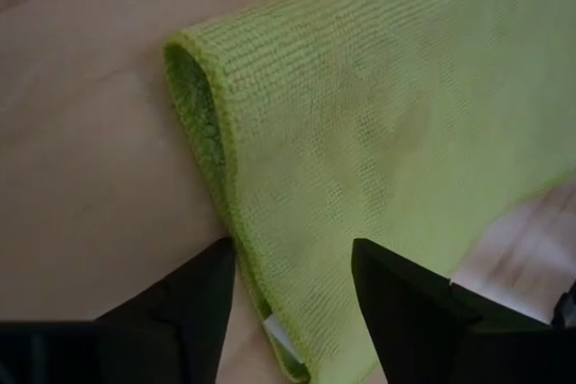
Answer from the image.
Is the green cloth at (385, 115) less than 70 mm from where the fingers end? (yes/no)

yes

